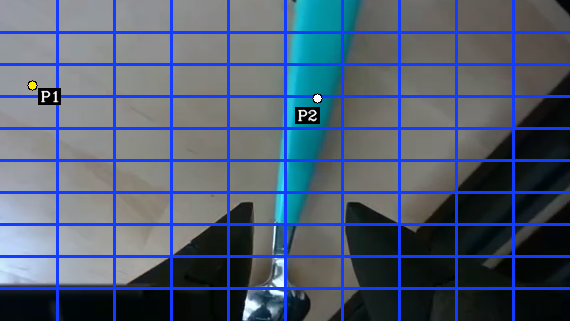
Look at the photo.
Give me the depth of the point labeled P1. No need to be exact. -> Roughly 11 centimetres from the viewpoint.
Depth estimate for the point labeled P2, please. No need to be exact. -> I'd say 12 centimetres.
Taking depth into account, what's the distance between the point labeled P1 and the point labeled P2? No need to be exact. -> 10 centimetres or so.
